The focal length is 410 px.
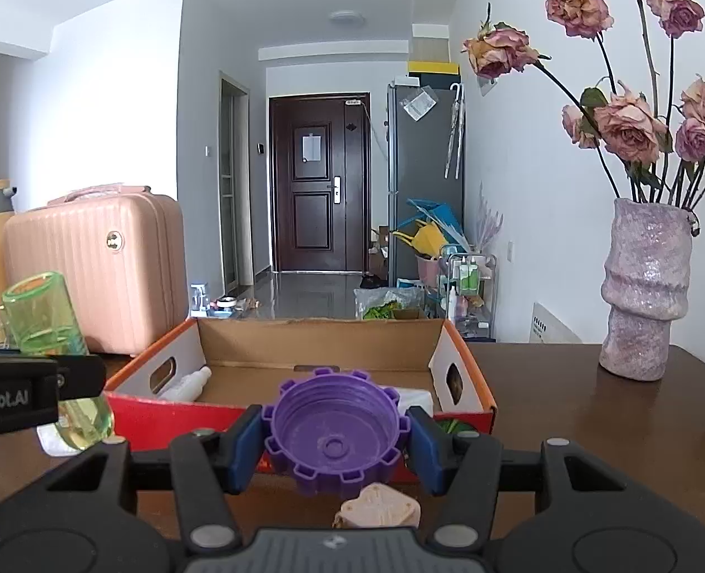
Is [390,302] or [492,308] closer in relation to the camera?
[492,308]

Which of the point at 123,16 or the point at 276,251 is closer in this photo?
the point at 123,16

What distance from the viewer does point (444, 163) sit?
291.6 cm

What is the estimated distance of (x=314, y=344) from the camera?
1.688 feet

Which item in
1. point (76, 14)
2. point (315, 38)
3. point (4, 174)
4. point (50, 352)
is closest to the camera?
point (50, 352)

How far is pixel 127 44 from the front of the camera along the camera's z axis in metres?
2.366

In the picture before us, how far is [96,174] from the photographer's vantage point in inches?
101.99

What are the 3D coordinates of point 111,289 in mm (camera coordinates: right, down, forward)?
(-333, -1, 507)

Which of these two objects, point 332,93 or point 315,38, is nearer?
point 315,38

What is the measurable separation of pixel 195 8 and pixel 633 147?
3.302 metres

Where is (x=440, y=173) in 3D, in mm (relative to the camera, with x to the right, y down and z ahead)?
(652, -835, 2938)

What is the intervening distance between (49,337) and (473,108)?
2808 mm

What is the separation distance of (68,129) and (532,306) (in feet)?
11.013

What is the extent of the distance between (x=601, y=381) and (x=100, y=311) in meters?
0.700

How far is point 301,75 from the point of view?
4.382 m

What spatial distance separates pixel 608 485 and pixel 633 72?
3.424ft

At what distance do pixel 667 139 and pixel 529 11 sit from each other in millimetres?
1340

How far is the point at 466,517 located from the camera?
6.0 cm

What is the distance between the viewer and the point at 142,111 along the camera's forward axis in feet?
8.141

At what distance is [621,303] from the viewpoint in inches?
18.34

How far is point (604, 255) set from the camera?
957 mm

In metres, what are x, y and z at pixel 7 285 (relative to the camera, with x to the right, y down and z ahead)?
(-0.566, -0.015, 0.508)

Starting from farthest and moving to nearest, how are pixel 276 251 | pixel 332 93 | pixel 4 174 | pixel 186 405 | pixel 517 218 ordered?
pixel 276 251 > pixel 332 93 > pixel 4 174 > pixel 517 218 > pixel 186 405
